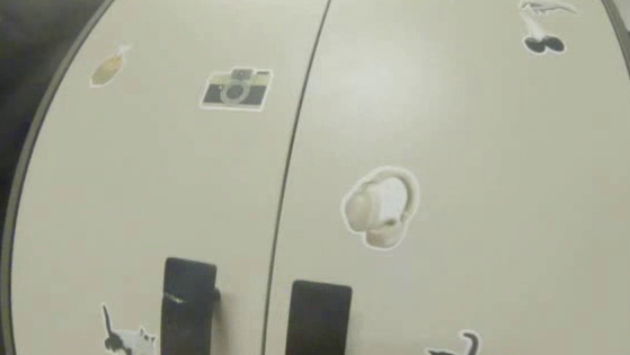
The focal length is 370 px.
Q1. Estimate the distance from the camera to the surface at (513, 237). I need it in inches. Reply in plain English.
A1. Depth: 8.4 inches.

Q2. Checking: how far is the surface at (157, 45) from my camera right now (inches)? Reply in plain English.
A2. Close to 12.1 inches.

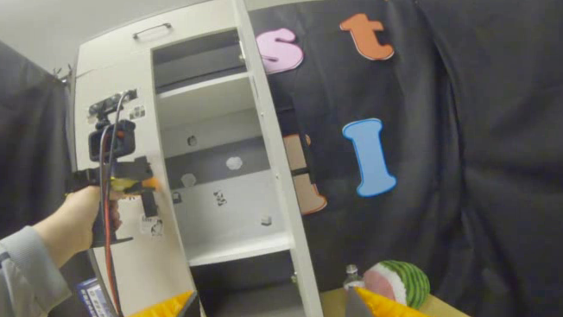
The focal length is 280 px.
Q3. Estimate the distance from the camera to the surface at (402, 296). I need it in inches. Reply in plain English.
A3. Depth: 9.3 inches.

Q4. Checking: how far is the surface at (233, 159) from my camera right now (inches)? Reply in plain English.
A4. Close to 14.5 inches.

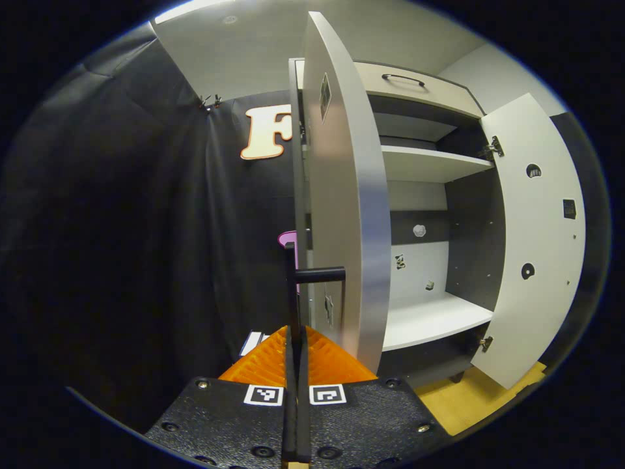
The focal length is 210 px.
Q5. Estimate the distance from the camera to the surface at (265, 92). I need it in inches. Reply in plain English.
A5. Depth: 29.0 inches.

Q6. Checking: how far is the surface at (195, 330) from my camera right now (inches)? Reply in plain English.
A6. Close to 21.7 inches.

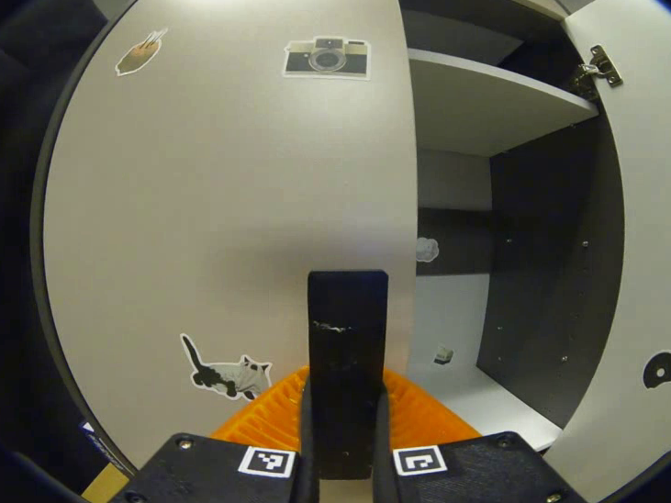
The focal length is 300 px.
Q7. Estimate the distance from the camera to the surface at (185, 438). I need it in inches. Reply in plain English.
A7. Depth: 2.6 inches.

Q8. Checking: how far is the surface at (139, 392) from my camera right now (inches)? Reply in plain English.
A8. Close to 5.6 inches.

